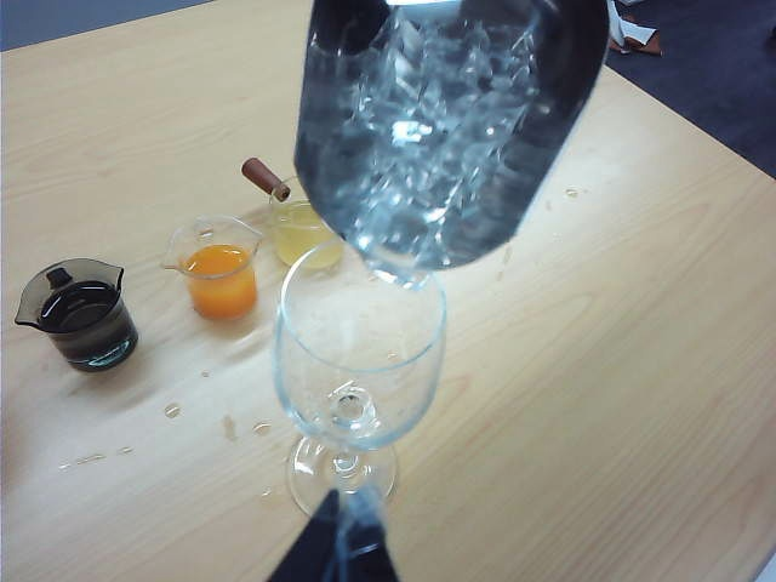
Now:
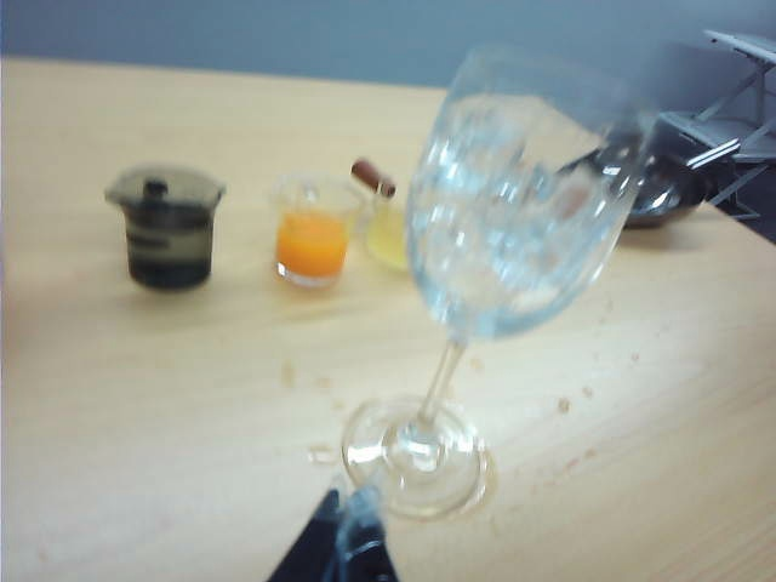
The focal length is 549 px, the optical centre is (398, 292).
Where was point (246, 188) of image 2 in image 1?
[147, 211]
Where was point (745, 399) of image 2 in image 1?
[621, 326]
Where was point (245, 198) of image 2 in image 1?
[149, 225]
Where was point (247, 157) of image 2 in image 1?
[138, 164]
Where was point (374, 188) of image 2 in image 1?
[268, 192]
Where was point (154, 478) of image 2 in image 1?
[147, 558]
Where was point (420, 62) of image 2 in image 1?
out of view
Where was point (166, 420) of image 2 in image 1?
[142, 503]
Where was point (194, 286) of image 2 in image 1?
[129, 353]
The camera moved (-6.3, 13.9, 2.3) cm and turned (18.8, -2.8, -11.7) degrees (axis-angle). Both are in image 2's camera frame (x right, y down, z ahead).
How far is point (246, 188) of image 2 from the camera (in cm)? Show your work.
Same point in image 1: (147, 211)
Lens distortion: small
Corrected for the turn = (147, 211) rotated by (-18.8, 2.8, 11.7) degrees = (183, 346)
Parallax in y = 346 - 188 = 158 px
Pixels from centre = 346 - 292 = 54 px
Depth = (focal length * move down - pixels from centre * move ahead) / parallax = (549 * 13.9 - 54 * 2.3) / 158 = (7631.1 - 124.2) / 158 = 7506.9 / 158 = 47.5 cm
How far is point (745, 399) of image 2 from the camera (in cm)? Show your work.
Same point in image 1: (621, 326)
Lens distortion: small
Corrected for the turn = (621, 326) rotated by (-18.8, 2.8, 11.7) degrees = (643, 575)
Parallax in y = 575 - 399 = 176 px
Pixels from centre = 575 - 292 = 283 px
Depth = (focal length * move down - pixels from centre * move ahead) / parallax = (549 * 13.9 - 283 * 2.3) / 176 = (7631.1 - 650.9) / 176 = 6980.2 / 176 = 39.7 cm
